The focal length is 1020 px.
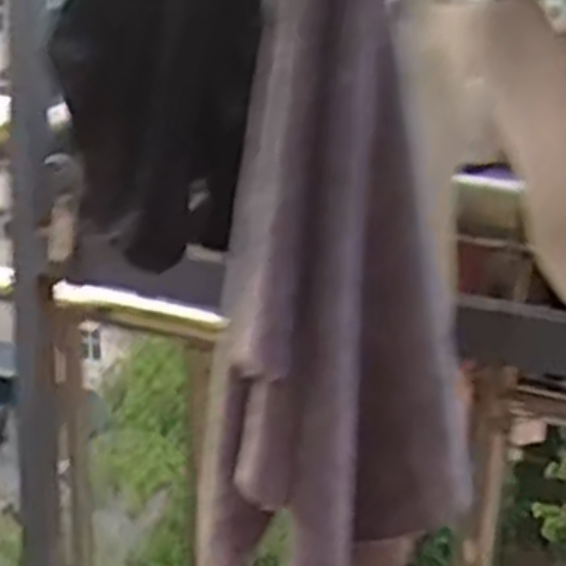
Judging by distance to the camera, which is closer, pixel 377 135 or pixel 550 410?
pixel 377 135

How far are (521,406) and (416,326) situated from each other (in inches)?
11.35

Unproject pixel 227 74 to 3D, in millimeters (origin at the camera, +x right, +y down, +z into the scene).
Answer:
(-34, -131, 646)

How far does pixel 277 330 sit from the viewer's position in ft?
1.681

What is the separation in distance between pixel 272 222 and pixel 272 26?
0.320ft

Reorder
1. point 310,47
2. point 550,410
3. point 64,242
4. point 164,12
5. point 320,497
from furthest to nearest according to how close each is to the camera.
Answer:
point 64,242 > point 550,410 > point 164,12 > point 320,497 > point 310,47

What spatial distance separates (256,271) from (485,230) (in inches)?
11.79

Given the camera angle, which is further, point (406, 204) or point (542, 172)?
point (542, 172)

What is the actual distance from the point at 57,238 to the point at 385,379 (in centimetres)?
42.1

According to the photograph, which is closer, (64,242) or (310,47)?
(310,47)

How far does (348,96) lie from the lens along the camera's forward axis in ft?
1.676

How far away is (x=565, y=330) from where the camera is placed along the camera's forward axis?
696 millimetres

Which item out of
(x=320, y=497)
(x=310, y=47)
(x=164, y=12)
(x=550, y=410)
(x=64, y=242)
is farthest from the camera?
(x=64, y=242)

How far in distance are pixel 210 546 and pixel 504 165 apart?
0.331m

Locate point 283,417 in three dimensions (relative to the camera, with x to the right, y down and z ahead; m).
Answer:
(0.000, 0.071, 0.539)

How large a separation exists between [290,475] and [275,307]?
0.323 ft

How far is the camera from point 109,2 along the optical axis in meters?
0.651

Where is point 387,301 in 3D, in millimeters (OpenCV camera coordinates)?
(55, 10, 541)

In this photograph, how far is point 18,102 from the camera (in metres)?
0.873

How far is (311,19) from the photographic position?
0.503 m

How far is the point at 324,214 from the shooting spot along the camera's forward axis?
1.697ft

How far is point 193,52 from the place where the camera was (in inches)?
25.60

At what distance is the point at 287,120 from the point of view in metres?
0.510
